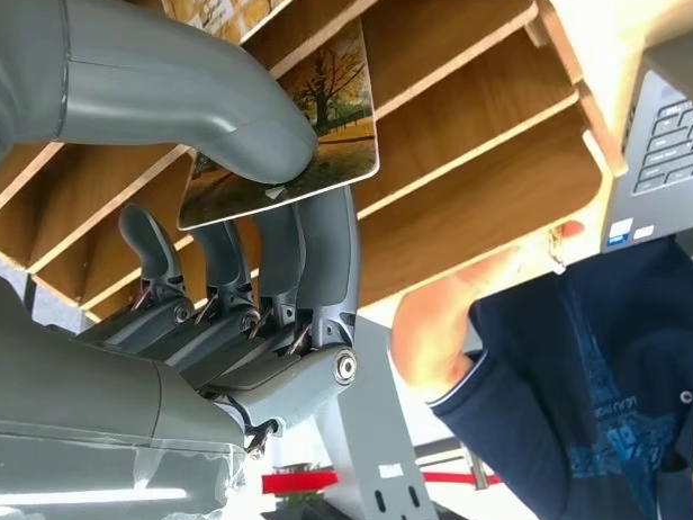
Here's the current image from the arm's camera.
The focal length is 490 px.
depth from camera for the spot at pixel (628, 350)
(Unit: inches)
23.1 inches
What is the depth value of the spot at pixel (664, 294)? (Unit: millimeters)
618 millimeters
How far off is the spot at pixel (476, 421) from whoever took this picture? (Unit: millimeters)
530 millimeters
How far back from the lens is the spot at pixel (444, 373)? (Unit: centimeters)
50.4 centimeters
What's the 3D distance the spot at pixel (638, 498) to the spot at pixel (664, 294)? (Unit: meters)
0.242 meters
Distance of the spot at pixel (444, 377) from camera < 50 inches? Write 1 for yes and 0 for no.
1
